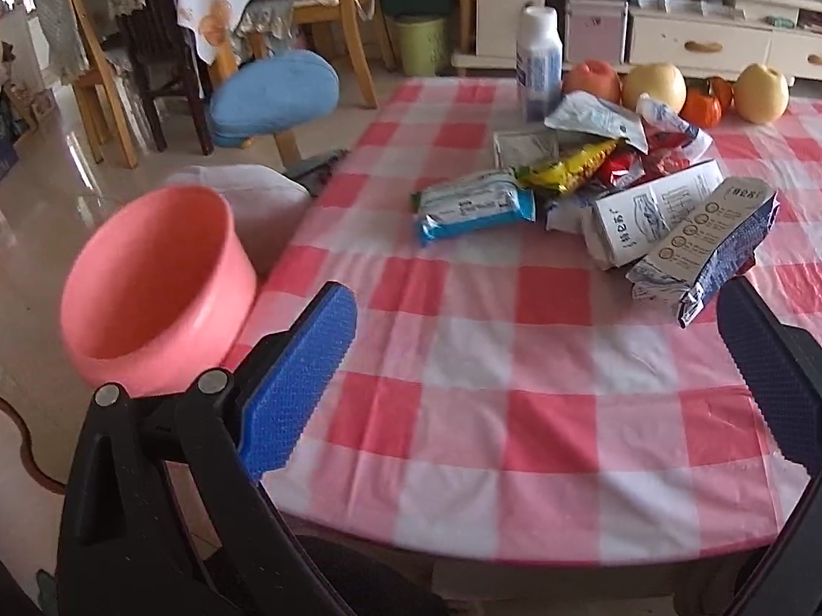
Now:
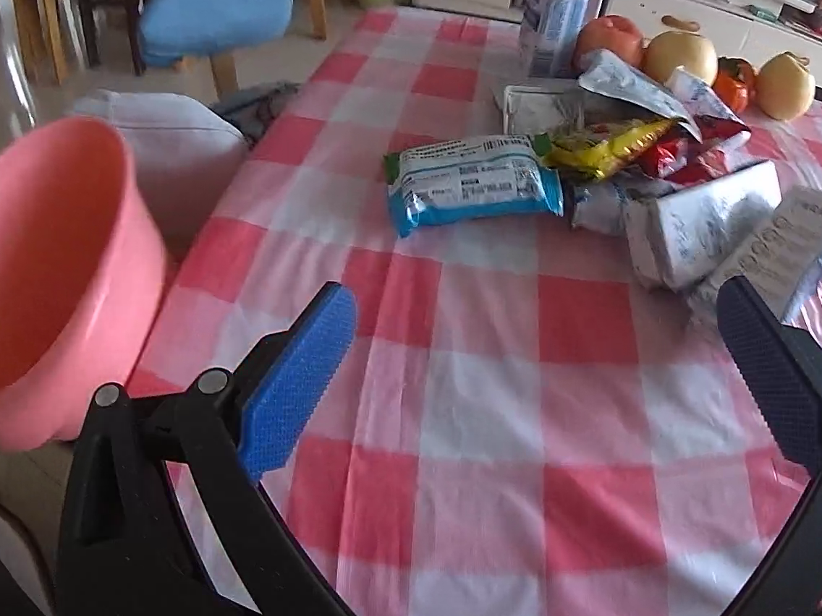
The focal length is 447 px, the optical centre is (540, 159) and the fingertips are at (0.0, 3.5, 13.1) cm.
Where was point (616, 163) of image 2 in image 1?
[575, 179]
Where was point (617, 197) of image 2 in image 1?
[579, 204]
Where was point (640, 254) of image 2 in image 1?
[592, 243]
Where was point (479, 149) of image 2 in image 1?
[474, 181]
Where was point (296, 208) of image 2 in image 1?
[348, 235]
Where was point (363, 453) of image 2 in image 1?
[386, 382]
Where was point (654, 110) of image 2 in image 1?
[604, 134]
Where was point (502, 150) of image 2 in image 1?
[490, 179]
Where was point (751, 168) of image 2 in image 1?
[693, 168]
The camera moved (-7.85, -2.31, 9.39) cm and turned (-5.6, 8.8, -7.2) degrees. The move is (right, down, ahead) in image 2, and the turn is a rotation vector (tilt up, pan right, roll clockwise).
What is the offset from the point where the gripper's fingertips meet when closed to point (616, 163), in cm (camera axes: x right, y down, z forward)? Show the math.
Same point in image 1: (575, 179)
Lens distortion: small
With the camera's turn undone = (575, 179) rotated by (5.6, -8.8, 7.2) degrees = (506, 135)
Disparity in x = 506 - 616 = -110 px
Pixels from centre = 506 - 540 = -34 px
Depth = (focal length * move right - pixels from centre * move ahead) / disparity = (447 * (-7.85) - (-34) * 9.39) / (-110) = (-3508.95 - (-319.26)) / (-110) = -3189.69 / (-110) = 29.0 cm
Right of the camera = (x - centre x) * depth / focal length = (616 - 540) * 29.0 / 447 = 4.9 cm
Down from the camera = (y - centre y) * depth / focal length = (163 - 159) * 29.0 / 447 = 0.3 cm
From the fingertips = (right, down, depth) - fingertips = (4.9, 0.3, 29.0) - (0.0, 3.5, 13.1) = (4.9, -3.2, 15.9) cm
Between the fingers? no
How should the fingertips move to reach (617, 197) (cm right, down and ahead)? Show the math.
Same point in image 1: (579, 204)
Lens distortion: small
With the camera's turn undone = (579, 204) rotated by (5.6, -8.8, 7.2) degrees = (507, 160)
Disparity in x = 507 - 617 = -110 px
Pixels from centre = 507 - 540 = -33 px
Depth = (focal length * move right - pixels from centre * move ahead) / disparity = (447 * (-7.85) - (-33) * 9.39) / (-110) = (-3508.95 - (-309.87)) / (-110) = -3199.08 / (-110) = 29.1 cm
Right of the camera = (x - centre x) * depth / focal length = (617 - 540) * 29.1 / 447 = 5.0 cm
Down from the camera = (y - centre y) * depth / focal length = (197 - 159) * 29.1 / 447 = 2.5 cm
From the fingertips = (right, down, depth) - fingertips = (5.0, 2.5, 29.1) - (0.0, 3.5, 13.1) = (5.0, -1.0, 16.0) cm
Between the fingers? no
